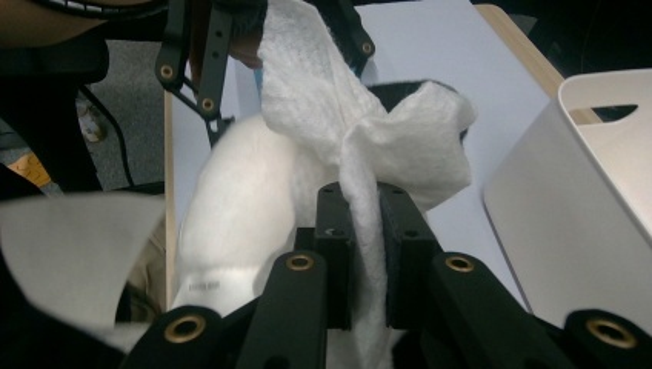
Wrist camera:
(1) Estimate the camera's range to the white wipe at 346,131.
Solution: Roughly 9.8 centimeters
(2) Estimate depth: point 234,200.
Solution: Roughly 11.9 centimeters
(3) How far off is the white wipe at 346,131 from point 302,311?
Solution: Roughly 5.7 centimeters
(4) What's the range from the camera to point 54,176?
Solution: Roughly 53.5 centimeters
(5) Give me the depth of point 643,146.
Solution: Roughly 33.5 centimeters
